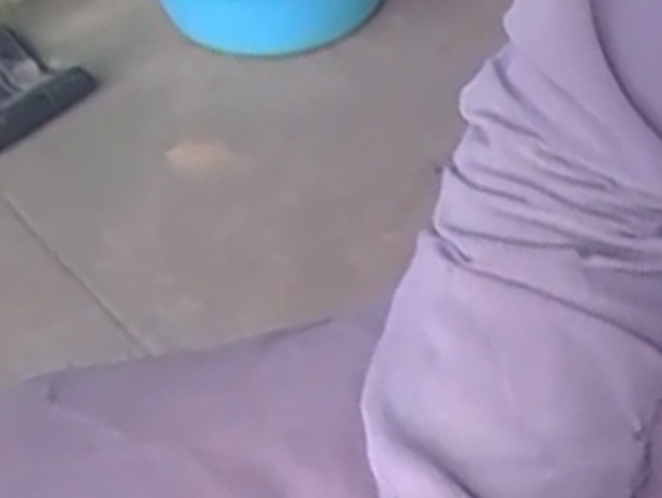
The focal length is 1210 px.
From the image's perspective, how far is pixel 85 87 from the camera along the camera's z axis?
1.363 m

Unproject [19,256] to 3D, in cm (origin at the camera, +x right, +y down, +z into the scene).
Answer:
(-29.3, 0.7, 118.9)

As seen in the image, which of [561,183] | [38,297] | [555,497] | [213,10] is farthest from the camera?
[213,10]

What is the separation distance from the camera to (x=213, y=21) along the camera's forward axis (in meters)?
1.306

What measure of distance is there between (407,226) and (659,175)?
0.849m

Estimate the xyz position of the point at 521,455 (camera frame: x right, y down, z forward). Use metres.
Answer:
(0.058, 0.063, 0.361)

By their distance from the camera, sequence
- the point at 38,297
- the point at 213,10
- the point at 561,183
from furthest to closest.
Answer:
the point at 213,10
the point at 38,297
the point at 561,183

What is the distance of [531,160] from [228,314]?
785mm

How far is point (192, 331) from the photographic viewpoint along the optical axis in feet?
3.714

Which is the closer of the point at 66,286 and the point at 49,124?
the point at 66,286

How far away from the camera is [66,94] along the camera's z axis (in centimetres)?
135.1

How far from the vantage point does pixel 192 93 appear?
1339 millimetres

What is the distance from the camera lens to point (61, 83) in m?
1.354

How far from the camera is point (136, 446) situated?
406mm

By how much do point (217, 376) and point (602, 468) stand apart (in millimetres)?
139

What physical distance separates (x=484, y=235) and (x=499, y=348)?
0.130ft

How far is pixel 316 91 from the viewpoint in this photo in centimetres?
134.6

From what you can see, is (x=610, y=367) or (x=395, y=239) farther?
(x=395, y=239)

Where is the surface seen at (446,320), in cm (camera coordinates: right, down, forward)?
(3.8, 2.3, 39.3)

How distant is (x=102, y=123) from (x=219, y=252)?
0.755ft

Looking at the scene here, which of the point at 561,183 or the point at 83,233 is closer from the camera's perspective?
the point at 561,183

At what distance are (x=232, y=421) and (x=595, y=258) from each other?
13.3cm

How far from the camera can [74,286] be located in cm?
115.6
